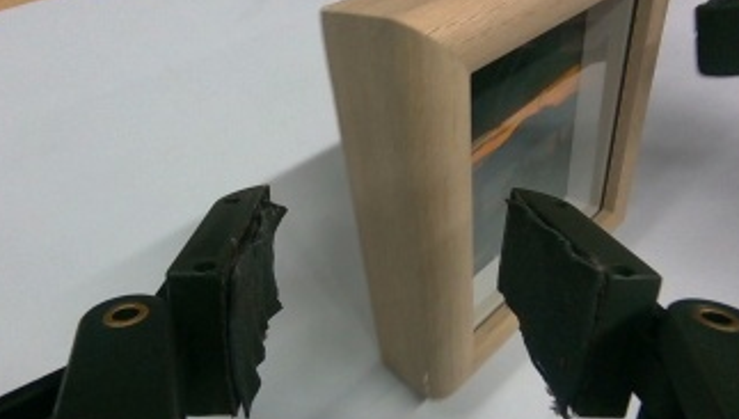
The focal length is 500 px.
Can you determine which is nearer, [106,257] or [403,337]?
[403,337]

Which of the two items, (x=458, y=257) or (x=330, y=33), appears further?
(x=458, y=257)

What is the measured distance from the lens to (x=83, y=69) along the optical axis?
0.816ft

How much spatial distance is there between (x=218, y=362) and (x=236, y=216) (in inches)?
1.09

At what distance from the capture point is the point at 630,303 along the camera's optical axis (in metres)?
0.075

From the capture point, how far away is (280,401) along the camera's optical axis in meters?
0.164

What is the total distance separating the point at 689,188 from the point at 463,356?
17.4 cm

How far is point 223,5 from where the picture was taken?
300 mm

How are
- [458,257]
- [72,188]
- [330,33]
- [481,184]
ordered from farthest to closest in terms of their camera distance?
[72,188], [481,184], [458,257], [330,33]

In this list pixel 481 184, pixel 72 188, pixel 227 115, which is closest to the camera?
pixel 481 184

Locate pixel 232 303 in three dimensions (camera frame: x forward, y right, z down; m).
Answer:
(0.074, -0.021, 0.014)

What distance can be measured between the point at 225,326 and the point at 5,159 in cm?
19.7

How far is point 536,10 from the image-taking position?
0.120 meters

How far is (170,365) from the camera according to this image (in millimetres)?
60

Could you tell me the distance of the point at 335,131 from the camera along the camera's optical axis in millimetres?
245

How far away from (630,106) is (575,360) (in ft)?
0.423

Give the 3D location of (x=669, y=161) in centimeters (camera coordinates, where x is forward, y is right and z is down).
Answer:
(26.5, 15.5, -2.5)

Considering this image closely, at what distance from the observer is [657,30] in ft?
0.552

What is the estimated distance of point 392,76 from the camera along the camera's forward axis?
106 millimetres

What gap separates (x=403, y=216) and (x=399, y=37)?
0.044 meters

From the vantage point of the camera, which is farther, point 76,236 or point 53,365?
point 76,236

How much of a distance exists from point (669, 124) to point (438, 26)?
0.238 meters

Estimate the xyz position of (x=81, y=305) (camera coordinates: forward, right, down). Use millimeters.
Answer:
(174, -105, 35)
